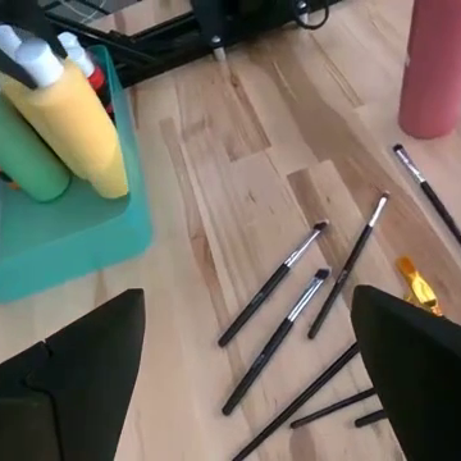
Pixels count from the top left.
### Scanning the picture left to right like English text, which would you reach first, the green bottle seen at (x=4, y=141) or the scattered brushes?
the green bottle

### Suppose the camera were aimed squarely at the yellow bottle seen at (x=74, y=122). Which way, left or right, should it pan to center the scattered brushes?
right

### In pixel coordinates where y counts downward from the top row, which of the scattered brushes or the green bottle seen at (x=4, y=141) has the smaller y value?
the green bottle

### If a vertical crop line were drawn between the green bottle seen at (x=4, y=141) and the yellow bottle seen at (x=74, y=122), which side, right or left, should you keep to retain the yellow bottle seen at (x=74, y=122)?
right

